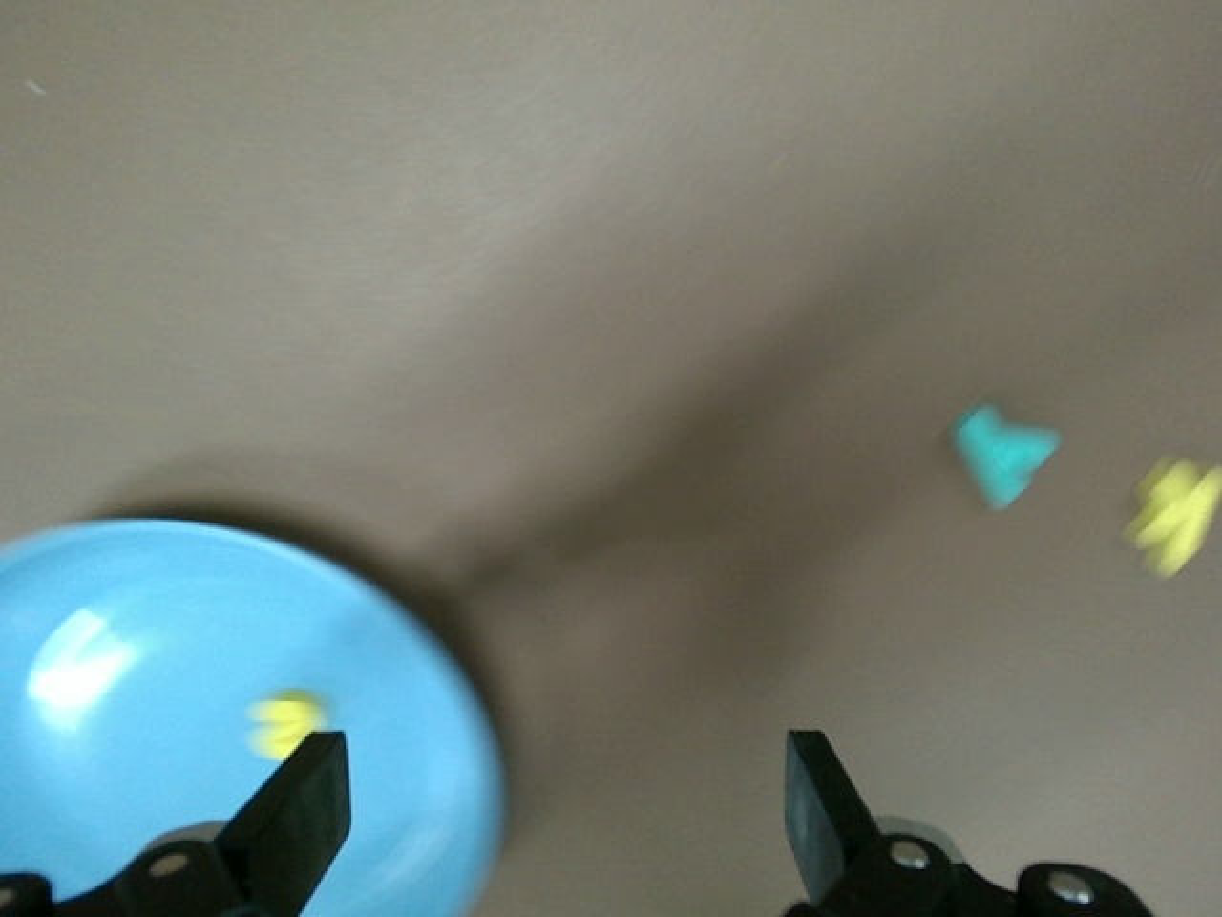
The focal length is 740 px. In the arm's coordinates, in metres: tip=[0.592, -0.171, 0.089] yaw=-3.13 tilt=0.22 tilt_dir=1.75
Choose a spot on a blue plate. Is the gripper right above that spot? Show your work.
Blue plate: at (172, 648)
Going straight down, the gripper lands at: (576, 563)
Offset right in the picture ≈ -0.138 m
Offset up in the picture ≈ -0.023 m
Picture right, in the arm's axes = (cos(yaw), sin(yaw)) = (cos(-3.13), sin(-3.13)) = (-1.000, -0.012)
Picture up, in the arm's axes = (-sin(yaw), cos(yaw)) = (0.012, -1.000)
Move = offset right * picture right + offset up * picture up = -0.138 * (-1.000, -0.012) + (-0.023) * (0.012, -1.000) = (0.138, 0.025) m
Goal = tip + move = (0.592, -0.171) + (0.138, 0.025) = (0.730, -0.146) m
Length of the move = sqrt(0.138^2 + 0.025^2) = 0.140 m
Lined up (within 0.02 m)? 0.140 >= 0.02, so no
